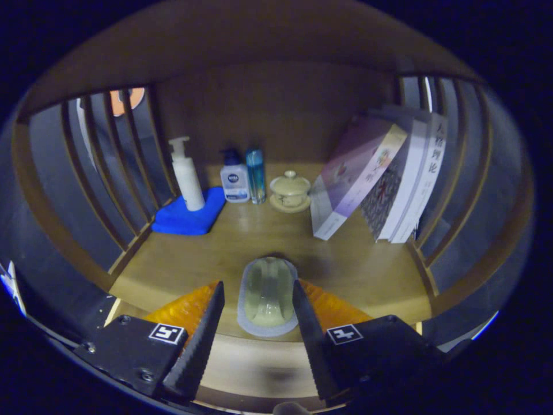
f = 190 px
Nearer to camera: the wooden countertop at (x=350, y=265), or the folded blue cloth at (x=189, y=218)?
the wooden countertop
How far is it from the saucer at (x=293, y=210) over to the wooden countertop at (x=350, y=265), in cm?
17.1 cm
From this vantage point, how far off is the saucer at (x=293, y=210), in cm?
37.4 cm
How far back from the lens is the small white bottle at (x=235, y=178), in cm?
38.3 cm
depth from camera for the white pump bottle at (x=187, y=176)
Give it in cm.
34.1 cm
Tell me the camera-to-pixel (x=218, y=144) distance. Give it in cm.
37.0 cm
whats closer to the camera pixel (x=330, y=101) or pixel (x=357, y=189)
pixel (x=357, y=189)
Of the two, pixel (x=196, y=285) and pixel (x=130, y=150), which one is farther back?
pixel (x=130, y=150)
